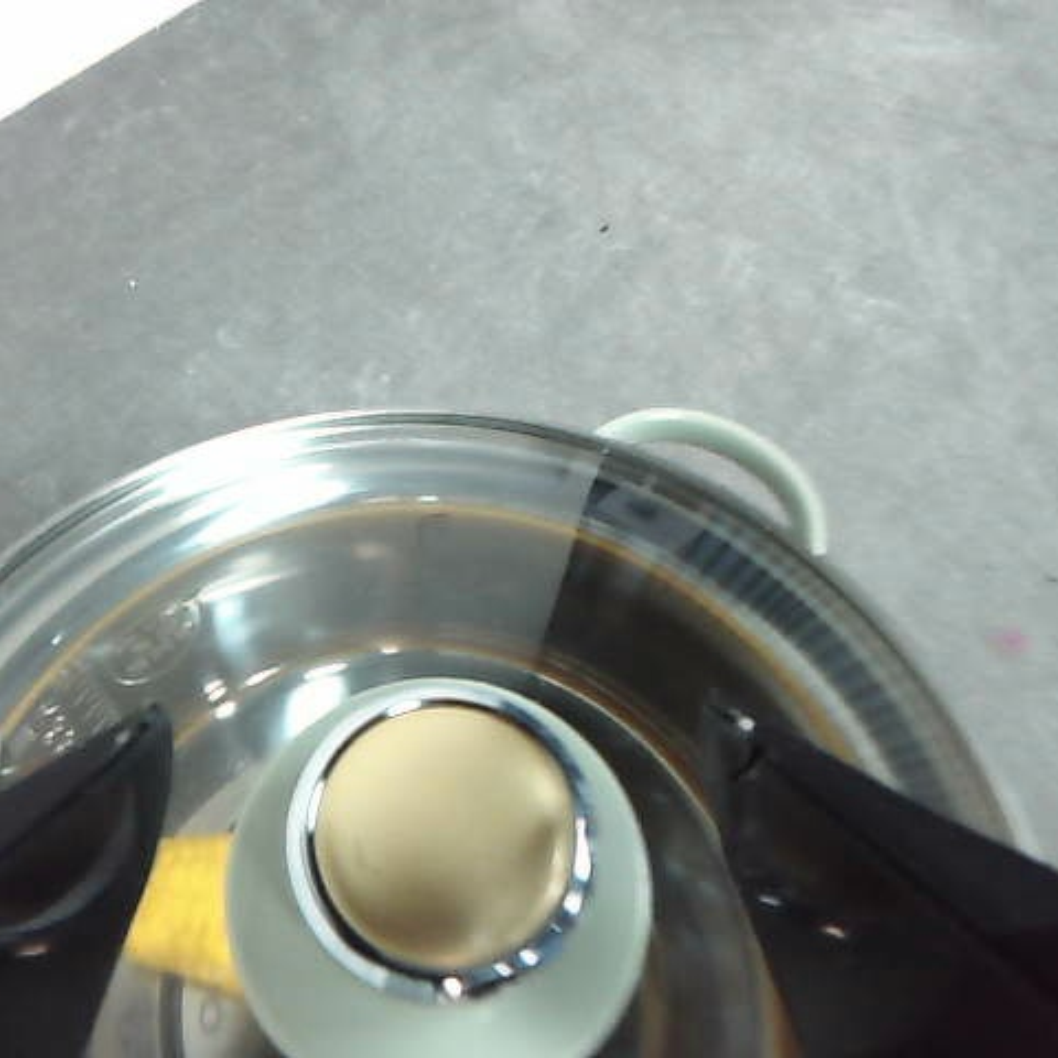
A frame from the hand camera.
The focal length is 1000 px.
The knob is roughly 4cm across.
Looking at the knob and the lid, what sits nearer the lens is the knob.
